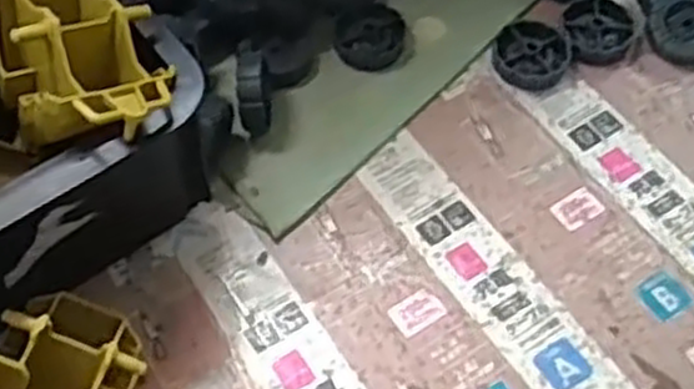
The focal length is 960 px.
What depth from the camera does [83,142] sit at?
14.12 inches

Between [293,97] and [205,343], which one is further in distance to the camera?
[293,97]

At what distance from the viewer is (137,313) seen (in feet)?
1.433

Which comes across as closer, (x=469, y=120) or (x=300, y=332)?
(x=300, y=332)

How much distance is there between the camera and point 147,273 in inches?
17.62

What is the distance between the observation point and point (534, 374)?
42.1cm

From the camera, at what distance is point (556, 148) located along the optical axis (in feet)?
1.577

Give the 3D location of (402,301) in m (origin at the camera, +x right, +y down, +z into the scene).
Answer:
(0.025, 0.048, 0.439)

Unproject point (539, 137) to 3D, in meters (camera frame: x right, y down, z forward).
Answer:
(0.096, -0.029, 0.484)

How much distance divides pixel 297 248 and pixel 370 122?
0.080 m

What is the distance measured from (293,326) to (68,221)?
4.35 inches

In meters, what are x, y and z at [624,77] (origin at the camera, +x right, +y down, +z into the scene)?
(0.144, -0.061, 0.502)

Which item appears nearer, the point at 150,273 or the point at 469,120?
the point at 150,273

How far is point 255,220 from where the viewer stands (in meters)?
0.458

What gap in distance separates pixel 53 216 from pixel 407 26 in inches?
8.86

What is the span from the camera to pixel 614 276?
1.457 ft

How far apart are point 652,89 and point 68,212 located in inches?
11.69

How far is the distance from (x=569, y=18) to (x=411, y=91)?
0.313 ft

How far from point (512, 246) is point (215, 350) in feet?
0.477

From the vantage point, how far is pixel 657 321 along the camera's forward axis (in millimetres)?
434

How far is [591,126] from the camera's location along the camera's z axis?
19.21 inches
